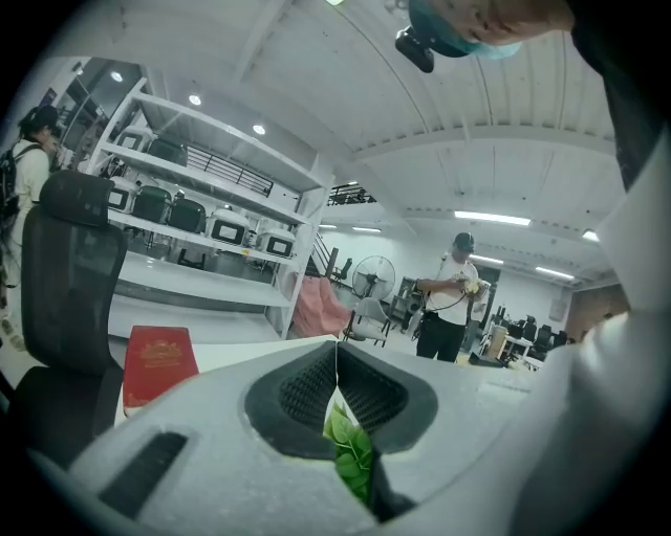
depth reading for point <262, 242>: 4.3 feet
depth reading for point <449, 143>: 4.0 feet
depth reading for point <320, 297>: 7.3 feet
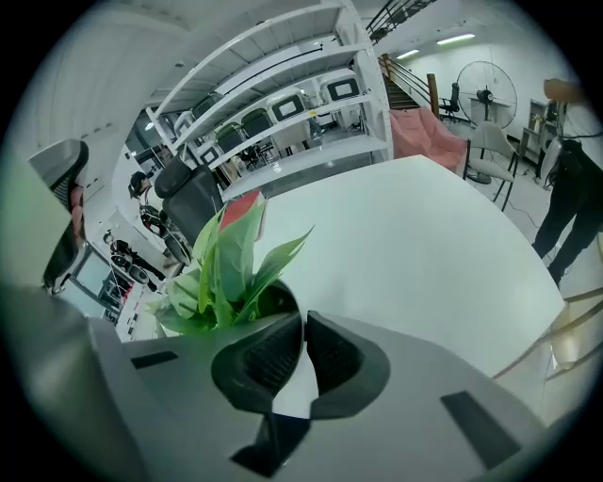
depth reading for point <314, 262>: 0.9 feet
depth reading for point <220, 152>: 4.0 feet
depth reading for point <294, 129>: 7.3 feet
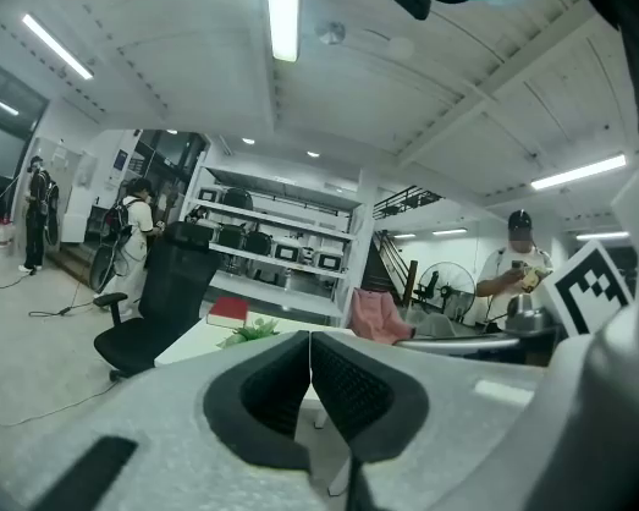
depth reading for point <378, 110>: 5.7 feet
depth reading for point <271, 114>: 6.0 feet
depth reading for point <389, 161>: 8.3 feet
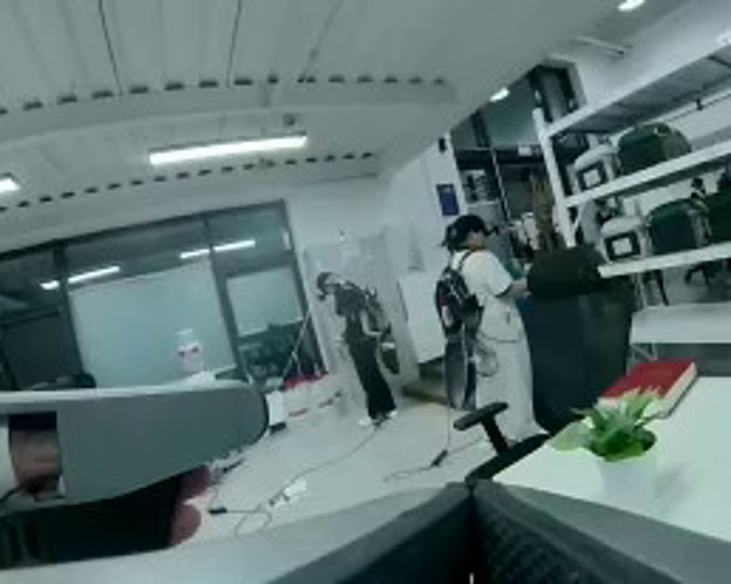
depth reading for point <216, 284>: 15.6 feet
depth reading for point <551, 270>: 4.8 feet
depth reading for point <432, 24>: 8.4 feet
